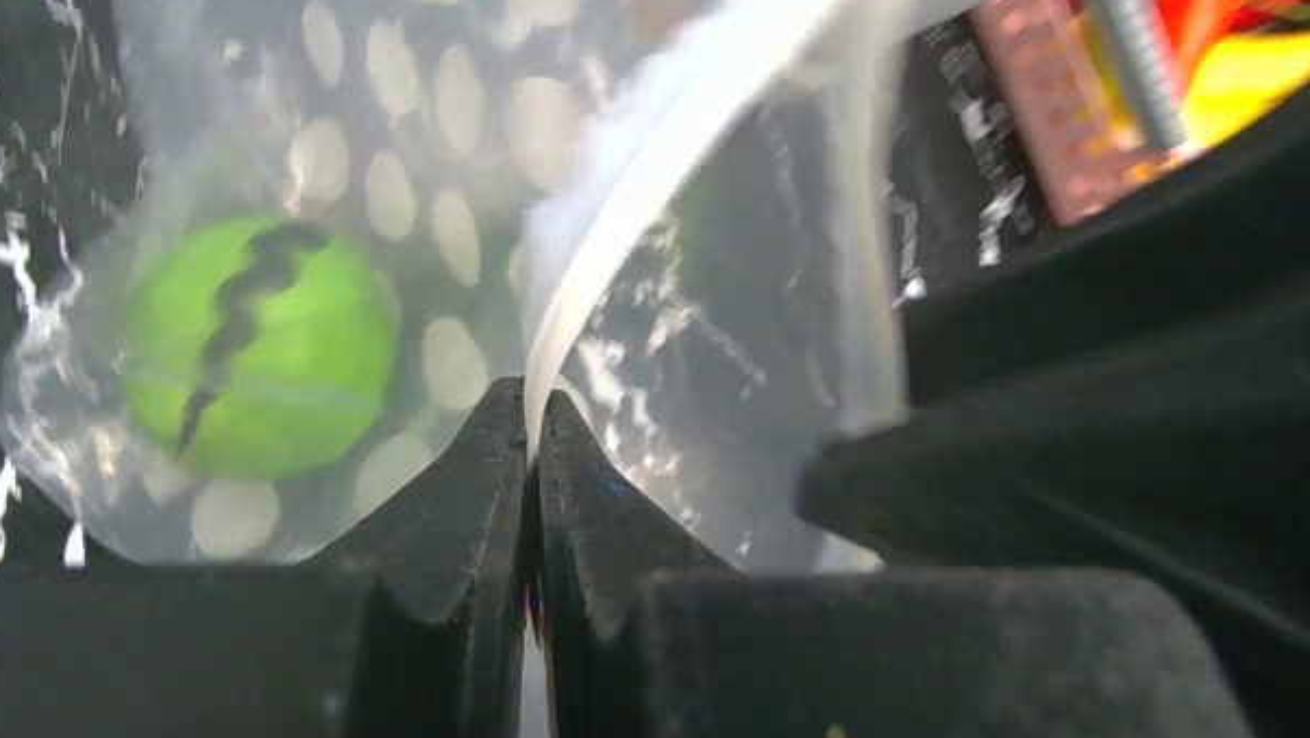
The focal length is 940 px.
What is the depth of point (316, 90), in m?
0.301
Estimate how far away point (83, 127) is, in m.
0.319
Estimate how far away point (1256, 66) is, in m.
0.386
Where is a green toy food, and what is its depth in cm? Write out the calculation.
Location: (264, 310)
Edge pixels: (127, 348), (394, 348)
Apparent span = 394 - 127 = 267 px
Real span ≈ 8.8 cm
Depth = focal length * real span / apparent span = 940 * 8.8 / 267 = 31.0 cm
